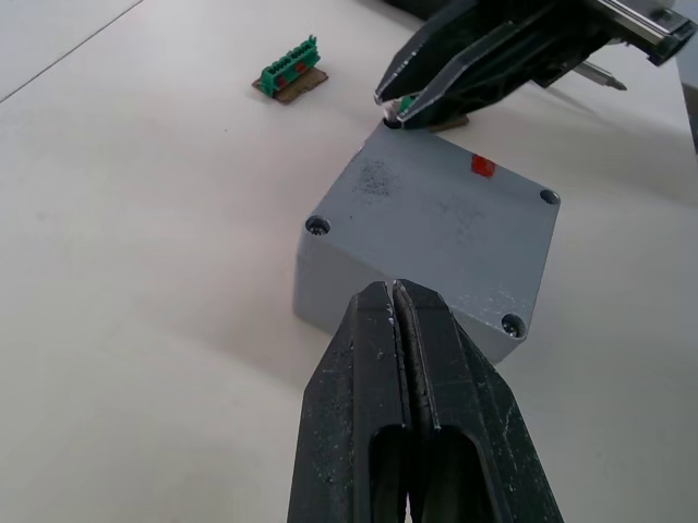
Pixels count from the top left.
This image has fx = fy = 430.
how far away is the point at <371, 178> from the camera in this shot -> 148 mm
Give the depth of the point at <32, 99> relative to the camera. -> 208 mm
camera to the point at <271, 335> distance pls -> 161 mm
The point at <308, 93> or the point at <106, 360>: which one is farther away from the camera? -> the point at <308, 93>
